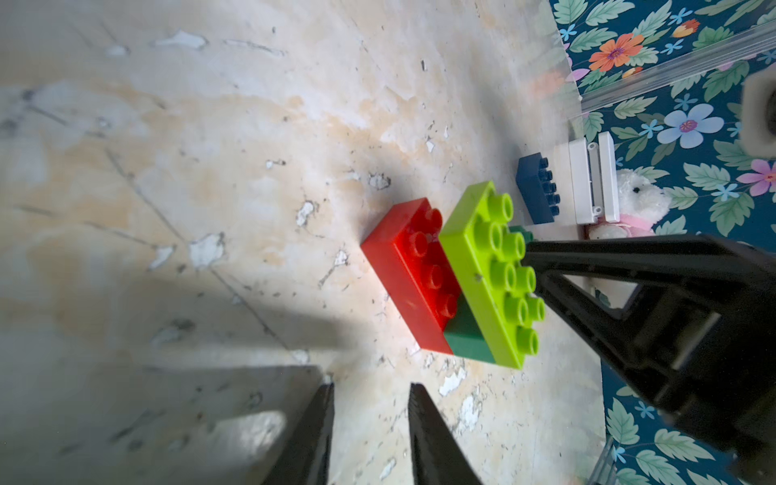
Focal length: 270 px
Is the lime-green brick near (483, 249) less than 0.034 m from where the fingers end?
No
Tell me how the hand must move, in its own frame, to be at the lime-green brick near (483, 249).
Right: 0.035 m / up: 0.047 m / forward: 0.014 m
